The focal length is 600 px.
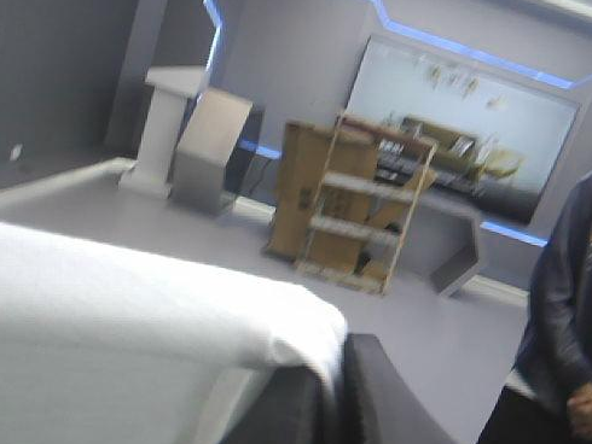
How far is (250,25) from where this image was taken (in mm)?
5649

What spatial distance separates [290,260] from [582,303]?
3586mm

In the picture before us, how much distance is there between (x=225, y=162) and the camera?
5.13 m

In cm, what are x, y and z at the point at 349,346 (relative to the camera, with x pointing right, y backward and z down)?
(1.0, -11.0, 2.3)

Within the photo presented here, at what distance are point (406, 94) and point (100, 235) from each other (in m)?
2.98

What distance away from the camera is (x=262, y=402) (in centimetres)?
9.1

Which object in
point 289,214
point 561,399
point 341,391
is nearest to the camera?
point 341,391

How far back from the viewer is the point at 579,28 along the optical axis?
5.32 metres

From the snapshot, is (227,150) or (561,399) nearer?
(561,399)

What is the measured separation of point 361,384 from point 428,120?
18.520ft

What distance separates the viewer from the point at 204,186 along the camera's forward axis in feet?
17.25

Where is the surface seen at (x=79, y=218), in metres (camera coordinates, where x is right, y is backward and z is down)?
(-1.614, -4.558, -0.023)

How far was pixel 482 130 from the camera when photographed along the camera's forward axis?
17.968ft

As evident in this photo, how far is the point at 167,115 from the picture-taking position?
556.1cm

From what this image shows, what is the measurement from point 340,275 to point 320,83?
1.90 metres

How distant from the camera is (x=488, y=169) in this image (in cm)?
551.6

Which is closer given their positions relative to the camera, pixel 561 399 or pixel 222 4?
pixel 561 399

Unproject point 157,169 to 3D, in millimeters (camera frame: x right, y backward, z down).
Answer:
(-1284, -5630, -490)

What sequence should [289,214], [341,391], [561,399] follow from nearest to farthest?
[341,391]
[561,399]
[289,214]

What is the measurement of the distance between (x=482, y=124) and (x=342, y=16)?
1.64 m

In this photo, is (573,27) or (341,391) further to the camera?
(573,27)

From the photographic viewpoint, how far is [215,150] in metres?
5.17

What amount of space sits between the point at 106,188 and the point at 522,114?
3.81m
